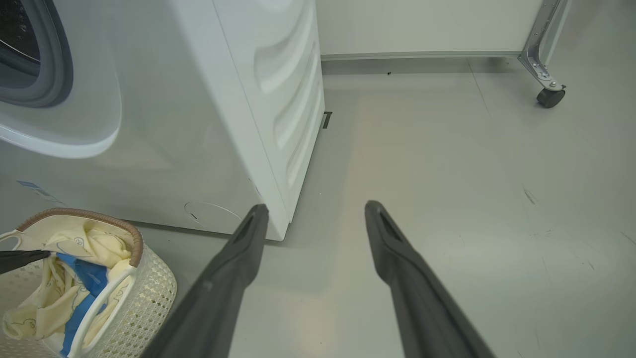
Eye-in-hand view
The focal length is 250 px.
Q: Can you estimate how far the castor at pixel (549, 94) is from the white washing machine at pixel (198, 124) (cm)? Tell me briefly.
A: Just about 85.2 centimeters.
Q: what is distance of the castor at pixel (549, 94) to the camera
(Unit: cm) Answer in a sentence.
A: That's 63.3 centimeters.
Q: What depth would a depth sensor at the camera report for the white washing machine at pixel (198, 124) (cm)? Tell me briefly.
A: About 24.9 centimeters from the camera.
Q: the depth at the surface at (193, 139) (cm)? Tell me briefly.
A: 26.8 centimeters, roughly.
